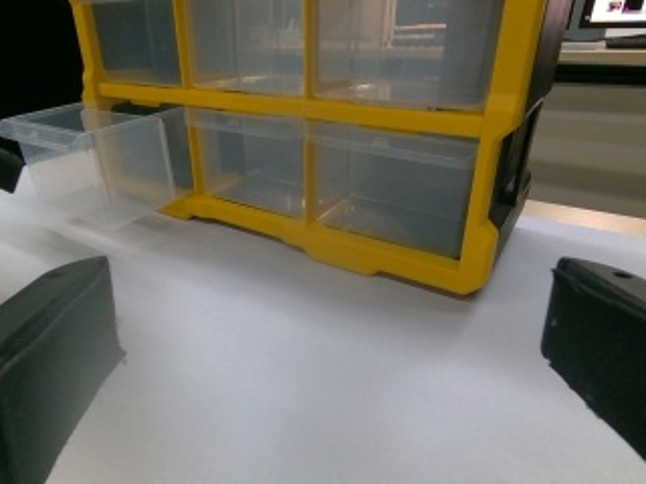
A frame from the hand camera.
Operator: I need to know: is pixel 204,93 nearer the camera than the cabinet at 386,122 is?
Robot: no
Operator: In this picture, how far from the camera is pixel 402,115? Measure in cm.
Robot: The depth is 26.6 centimetres.
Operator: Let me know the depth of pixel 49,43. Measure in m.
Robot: Looks like 0.824 metres.
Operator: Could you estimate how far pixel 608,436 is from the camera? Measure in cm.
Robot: The depth is 20.2 centimetres.
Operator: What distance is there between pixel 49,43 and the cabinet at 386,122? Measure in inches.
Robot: approx 34.0 inches
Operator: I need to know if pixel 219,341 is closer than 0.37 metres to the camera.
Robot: yes
